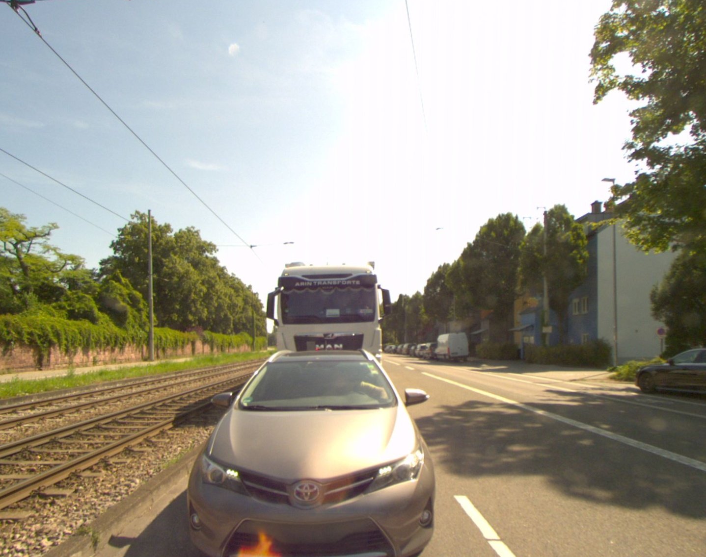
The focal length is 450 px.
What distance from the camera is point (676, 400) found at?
13.0 meters

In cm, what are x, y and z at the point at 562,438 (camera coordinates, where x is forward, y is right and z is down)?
(732, 354, 272)

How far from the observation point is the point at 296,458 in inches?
115

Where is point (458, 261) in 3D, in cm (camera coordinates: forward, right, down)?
(5361, 1225, -167)

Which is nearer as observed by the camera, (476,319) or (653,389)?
(653,389)

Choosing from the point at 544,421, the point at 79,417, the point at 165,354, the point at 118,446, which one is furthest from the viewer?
the point at 165,354

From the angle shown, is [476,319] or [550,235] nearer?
[550,235]

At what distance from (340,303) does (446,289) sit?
51.5 m

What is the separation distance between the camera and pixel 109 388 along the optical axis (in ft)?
51.5

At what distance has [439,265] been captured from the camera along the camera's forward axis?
64687mm

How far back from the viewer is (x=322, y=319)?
1022 centimetres

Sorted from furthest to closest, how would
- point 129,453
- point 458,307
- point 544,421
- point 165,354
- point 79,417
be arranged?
point 458,307 → point 165,354 → point 79,417 → point 544,421 → point 129,453

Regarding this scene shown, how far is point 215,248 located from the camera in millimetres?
64241

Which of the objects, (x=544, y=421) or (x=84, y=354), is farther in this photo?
(x=84, y=354)

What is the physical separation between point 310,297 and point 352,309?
7.06 feet

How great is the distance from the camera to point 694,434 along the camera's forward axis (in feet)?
25.0

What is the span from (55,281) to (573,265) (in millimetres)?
41244

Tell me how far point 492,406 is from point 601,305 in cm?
2482

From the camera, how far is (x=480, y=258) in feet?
138

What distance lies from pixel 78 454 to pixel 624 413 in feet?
36.3

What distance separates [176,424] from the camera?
27.1 ft

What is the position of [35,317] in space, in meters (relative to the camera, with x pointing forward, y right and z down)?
(21.32, -15.51, 1.97)

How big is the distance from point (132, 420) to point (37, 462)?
3.44 metres
